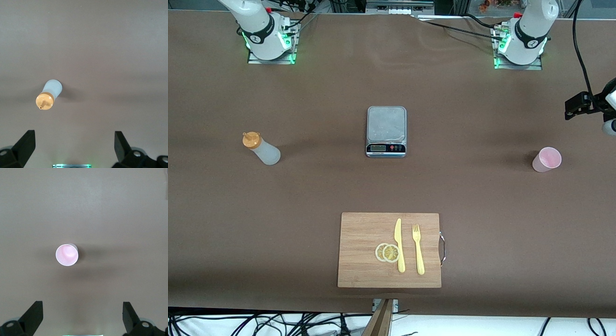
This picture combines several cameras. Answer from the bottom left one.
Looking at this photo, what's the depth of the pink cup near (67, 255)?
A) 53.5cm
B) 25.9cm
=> A
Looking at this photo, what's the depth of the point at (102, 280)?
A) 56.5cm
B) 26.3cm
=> A
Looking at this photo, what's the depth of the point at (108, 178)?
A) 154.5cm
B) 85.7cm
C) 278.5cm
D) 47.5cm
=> D
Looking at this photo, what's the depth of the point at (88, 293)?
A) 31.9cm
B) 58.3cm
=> B
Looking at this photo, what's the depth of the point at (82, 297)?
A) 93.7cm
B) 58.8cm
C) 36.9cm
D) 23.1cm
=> B
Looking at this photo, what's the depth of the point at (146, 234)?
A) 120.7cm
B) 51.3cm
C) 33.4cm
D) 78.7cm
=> B
